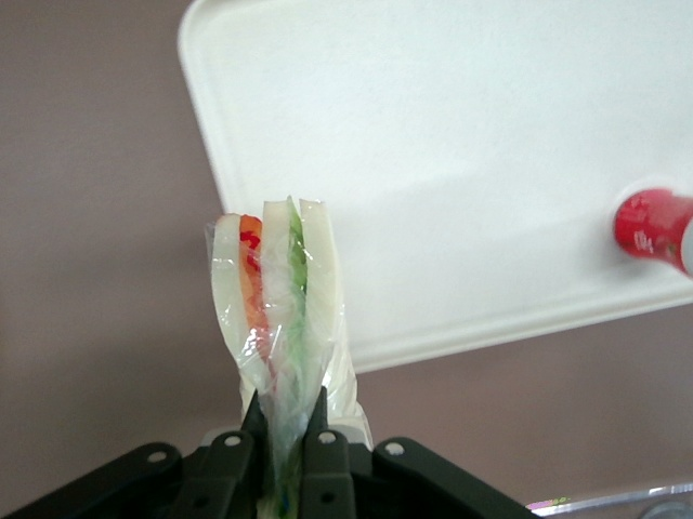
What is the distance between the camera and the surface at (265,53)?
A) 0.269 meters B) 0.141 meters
A)
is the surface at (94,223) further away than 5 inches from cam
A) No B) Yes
B)
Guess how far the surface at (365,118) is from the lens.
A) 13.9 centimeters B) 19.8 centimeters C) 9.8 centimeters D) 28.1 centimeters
D)
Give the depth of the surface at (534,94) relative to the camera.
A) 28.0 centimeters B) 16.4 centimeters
A)
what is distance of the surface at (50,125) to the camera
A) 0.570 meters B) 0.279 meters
B)
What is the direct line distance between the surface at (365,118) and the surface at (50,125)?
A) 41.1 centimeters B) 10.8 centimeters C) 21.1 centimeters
C)
